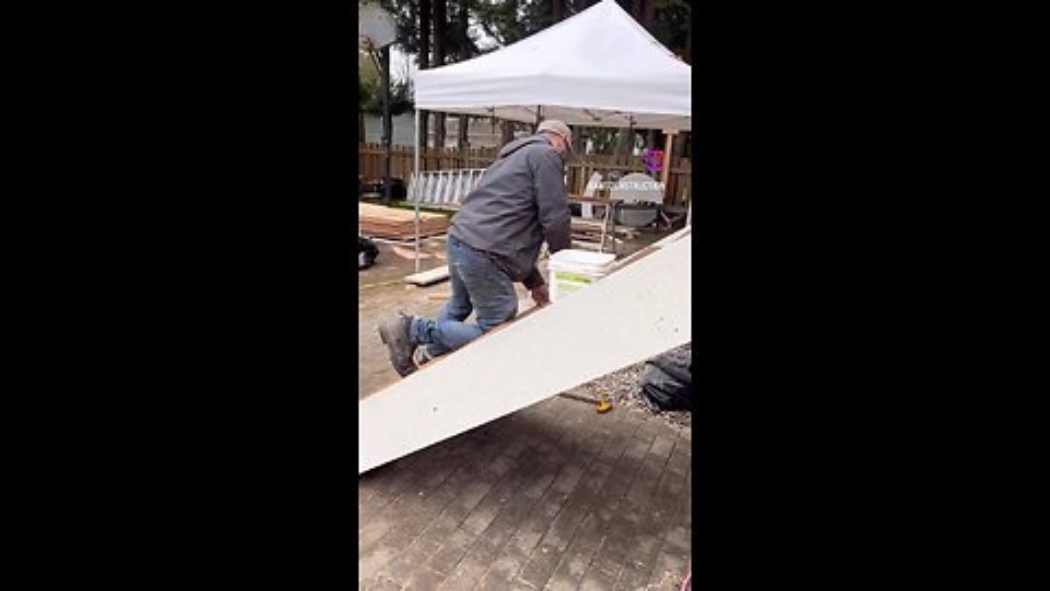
What distance is the black bag on ground seen at (670, 379) from the camera at, in metres? Roughly is fine. Answer in a sentence.
Answer:
The z-distance from the camera to the black bag on ground seen at (670, 379) is 4.1 metres.
I'm curious how long the plastic bucket is. Give it in metres. Roughly is fine. Tell me briefly.
Answer:
Physically, the plastic bucket is about 0.4 metres in length.
Quick check: the work boot seen at (399, 344) wider than 0.2 metres?
Answer:
No
How far does the work boot seen at (399, 344) extend at its longest, in metres? Roughly is fine. Answer in a sentence.
Answer:
At full length, the work boot seen at (399, 344) measures close to 0.3 metres.
Quick one: depth of the plastic bucket, in metres? Roughly is fine. Tell me briefly.
Answer:
The depth at the plastic bucket is 4.6 metres.
